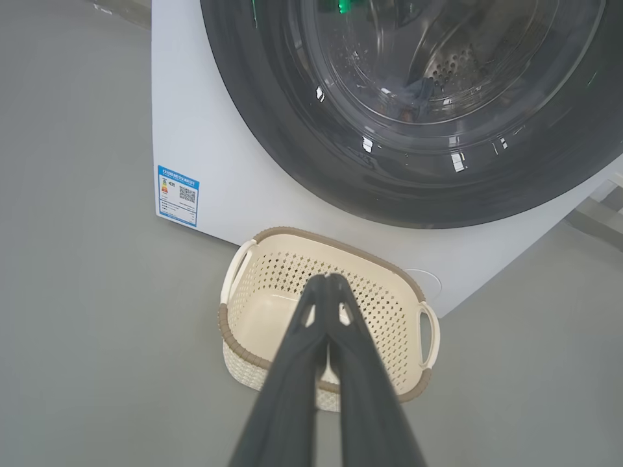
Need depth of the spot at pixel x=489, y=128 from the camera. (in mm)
345
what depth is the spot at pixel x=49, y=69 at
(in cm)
71.3
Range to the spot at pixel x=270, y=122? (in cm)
36.6
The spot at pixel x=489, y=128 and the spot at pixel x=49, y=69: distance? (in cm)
90.0
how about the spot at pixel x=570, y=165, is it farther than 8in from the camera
Yes.
